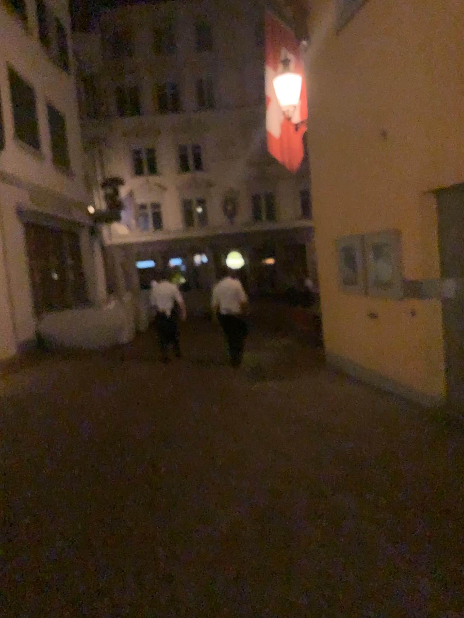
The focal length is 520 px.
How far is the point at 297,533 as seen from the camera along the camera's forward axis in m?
2.97

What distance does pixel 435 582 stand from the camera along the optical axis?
96.3 inches

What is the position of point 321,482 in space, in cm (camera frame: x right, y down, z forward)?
(63, 125, 364)

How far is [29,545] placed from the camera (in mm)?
3098

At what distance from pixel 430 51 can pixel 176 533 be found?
13.7 feet

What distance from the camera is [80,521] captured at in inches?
131

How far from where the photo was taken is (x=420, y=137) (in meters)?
4.60

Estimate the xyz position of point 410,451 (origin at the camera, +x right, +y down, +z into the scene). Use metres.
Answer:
(1.39, 1.15, 4.05)

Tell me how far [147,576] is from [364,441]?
2323mm

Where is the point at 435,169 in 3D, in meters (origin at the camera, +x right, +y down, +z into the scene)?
(1.74, -1.14, 4.48)

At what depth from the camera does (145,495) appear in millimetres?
3648

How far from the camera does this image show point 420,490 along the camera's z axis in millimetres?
3369

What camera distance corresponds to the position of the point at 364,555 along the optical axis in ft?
8.84

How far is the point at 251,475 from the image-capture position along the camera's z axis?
12.7 ft
